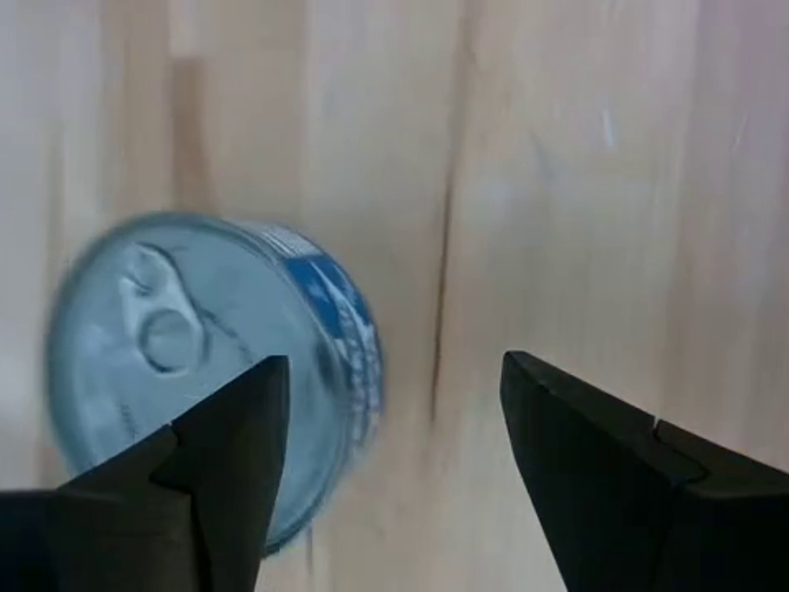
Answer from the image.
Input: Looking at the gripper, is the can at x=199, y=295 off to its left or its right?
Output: Confirmed: left.
